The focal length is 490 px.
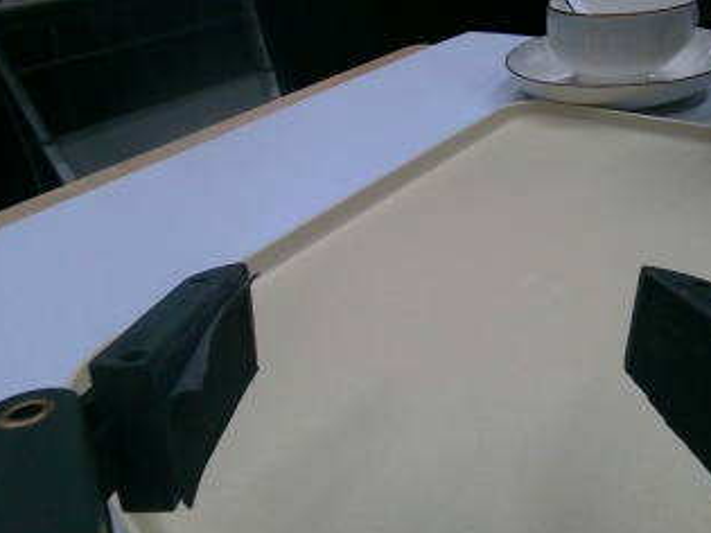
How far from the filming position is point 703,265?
22.5 cm

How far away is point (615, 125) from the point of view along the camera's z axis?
0.347m

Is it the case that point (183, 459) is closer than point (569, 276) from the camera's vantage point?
Yes

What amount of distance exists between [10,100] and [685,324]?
5.610 feet

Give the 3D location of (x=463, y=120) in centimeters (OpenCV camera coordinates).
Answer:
(9.4, -12.6, 42.0)

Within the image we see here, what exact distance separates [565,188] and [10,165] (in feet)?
5.297

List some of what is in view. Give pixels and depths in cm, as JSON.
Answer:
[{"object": "tray", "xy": [547, 224], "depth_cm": 27.3}]

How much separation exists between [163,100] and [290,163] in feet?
4.690

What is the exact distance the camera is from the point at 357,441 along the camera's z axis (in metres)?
0.183

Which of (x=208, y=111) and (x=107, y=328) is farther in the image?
(x=208, y=111)

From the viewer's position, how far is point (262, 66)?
178.4 centimetres

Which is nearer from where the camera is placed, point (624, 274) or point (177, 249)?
point (624, 274)

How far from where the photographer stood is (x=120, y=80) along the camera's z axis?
1.548 meters

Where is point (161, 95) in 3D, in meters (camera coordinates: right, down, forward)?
(-0.622, -0.549, 1.627)

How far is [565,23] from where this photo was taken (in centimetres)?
36.2

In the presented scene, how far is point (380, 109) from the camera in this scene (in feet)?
1.560

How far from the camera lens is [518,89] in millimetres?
463

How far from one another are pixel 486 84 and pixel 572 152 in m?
0.182
